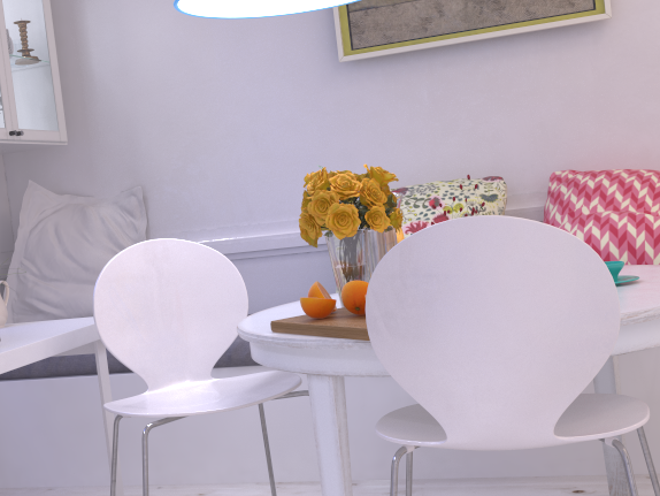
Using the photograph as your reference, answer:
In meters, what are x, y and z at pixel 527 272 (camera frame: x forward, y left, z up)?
(1.74, -0.33, -0.04)

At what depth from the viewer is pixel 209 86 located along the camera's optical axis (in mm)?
4050

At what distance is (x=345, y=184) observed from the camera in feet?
7.44

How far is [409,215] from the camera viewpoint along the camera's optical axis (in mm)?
3529

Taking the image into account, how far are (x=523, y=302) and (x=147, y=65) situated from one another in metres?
2.73

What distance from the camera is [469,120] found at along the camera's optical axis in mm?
3802

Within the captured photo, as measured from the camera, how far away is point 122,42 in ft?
13.6

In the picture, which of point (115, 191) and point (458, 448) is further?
point (115, 191)

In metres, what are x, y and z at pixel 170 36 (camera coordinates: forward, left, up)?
(4.07, 0.64, 0.85)

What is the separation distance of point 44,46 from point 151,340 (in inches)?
69.3

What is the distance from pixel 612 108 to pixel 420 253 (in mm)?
2130

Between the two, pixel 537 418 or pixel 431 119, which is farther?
pixel 431 119

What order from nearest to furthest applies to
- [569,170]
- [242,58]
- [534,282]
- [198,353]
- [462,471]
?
[534,282] < [198,353] < [462,471] < [569,170] < [242,58]

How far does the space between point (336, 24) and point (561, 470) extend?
1.80m

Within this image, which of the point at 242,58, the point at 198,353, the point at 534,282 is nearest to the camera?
the point at 534,282

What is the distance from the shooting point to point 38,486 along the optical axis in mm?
3545

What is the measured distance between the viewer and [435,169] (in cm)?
385

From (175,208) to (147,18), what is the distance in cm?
78

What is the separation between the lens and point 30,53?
3870 millimetres

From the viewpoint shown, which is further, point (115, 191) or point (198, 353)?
point (115, 191)

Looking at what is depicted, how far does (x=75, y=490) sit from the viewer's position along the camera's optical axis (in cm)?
345

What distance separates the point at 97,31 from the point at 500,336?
9.53ft

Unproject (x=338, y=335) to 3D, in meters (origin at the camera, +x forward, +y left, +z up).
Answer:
(1.98, -0.02, -0.17)
